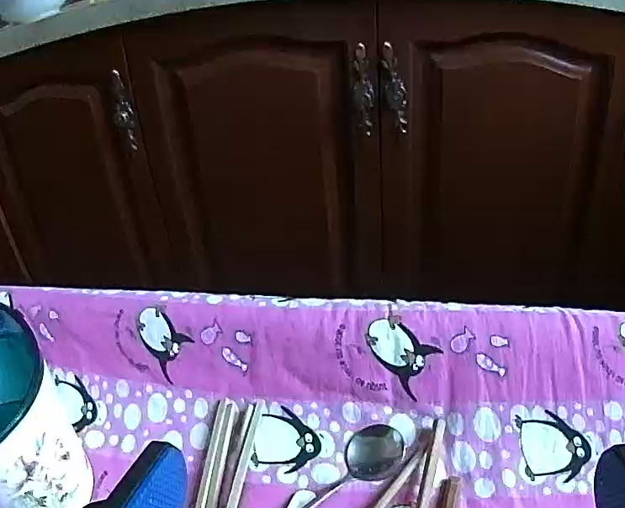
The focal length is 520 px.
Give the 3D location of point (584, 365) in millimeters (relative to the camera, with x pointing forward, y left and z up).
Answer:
(330, -194, -78)

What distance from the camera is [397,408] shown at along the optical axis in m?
0.354

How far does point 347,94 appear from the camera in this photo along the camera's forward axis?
29.34 inches

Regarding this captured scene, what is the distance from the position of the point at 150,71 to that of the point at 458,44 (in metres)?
0.468

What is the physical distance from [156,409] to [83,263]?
731 mm

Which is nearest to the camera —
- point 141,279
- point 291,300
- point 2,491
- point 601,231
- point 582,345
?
point 2,491

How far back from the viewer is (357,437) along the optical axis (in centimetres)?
34.5

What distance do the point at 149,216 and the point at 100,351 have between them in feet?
1.782

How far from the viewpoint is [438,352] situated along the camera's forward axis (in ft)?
1.177

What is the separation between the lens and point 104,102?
802 mm

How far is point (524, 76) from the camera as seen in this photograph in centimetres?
67.9

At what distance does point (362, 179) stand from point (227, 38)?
309mm

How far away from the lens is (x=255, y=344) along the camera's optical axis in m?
0.391

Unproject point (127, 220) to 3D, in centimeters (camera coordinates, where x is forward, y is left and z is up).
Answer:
(93.7, 35.0, 6.7)

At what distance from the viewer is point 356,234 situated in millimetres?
881

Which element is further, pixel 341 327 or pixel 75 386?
pixel 75 386

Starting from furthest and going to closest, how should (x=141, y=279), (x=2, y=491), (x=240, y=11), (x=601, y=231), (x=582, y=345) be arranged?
1. (x=141, y=279)
2. (x=601, y=231)
3. (x=240, y=11)
4. (x=582, y=345)
5. (x=2, y=491)

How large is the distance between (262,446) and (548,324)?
22.7 cm

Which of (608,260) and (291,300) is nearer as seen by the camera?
(291,300)

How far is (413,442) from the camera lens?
338 millimetres

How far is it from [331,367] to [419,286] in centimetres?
58.0

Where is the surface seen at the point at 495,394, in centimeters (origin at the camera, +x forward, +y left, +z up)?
(33.8, -12.8, -9.8)

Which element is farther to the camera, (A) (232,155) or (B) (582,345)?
(A) (232,155)
